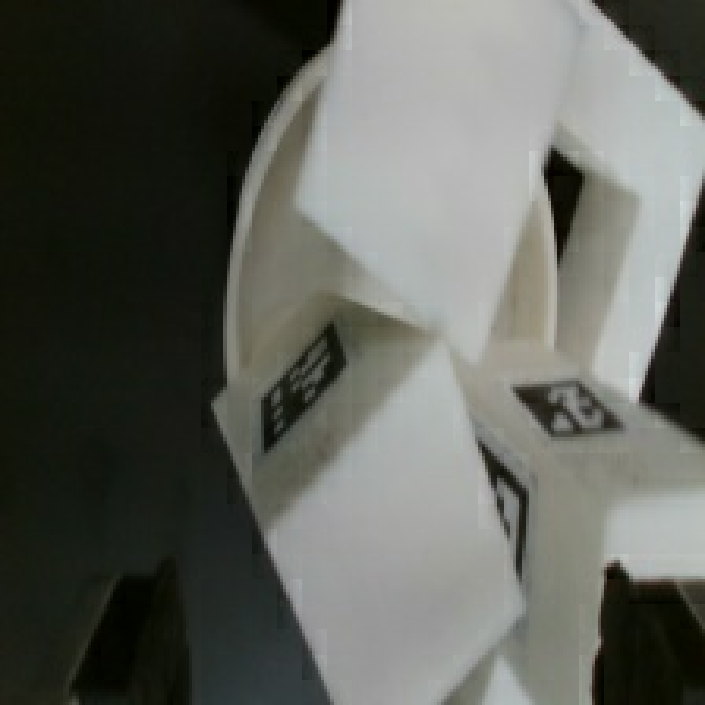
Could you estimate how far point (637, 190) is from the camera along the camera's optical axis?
153 millimetres

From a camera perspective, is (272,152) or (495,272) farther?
(272,152)

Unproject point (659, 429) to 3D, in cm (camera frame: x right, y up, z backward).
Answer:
(6.8, -1.1, -11.3)

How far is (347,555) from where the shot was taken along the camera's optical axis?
0.273ft

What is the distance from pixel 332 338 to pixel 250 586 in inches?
3.76

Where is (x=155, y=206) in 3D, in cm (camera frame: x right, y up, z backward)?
(-6.3, 2.5, -15.7)

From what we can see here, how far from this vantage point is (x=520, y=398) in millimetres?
128

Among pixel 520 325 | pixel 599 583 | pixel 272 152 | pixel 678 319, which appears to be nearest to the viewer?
pixel 599 583

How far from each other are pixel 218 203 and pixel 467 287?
4.07 inches

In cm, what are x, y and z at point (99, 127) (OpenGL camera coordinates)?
(-7.8, 3.7, -15.0)

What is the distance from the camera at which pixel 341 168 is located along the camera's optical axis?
0.07 metres

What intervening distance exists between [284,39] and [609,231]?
111 millimetres

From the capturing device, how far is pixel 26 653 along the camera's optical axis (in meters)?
0.17

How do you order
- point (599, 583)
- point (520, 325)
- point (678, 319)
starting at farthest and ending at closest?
1. point (678, 319)
2. point (520, 325)
3. point (599, 583)

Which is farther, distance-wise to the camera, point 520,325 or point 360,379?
point 520,325

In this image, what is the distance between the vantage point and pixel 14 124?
0.15 metres

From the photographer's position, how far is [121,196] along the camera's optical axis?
0.15 metres

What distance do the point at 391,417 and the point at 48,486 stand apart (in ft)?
0.45

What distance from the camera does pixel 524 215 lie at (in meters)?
0.08

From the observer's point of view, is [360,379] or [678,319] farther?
[678,319]

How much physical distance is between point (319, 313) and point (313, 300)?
0.01m

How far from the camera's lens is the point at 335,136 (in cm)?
7.3

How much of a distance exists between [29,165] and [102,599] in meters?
0.11
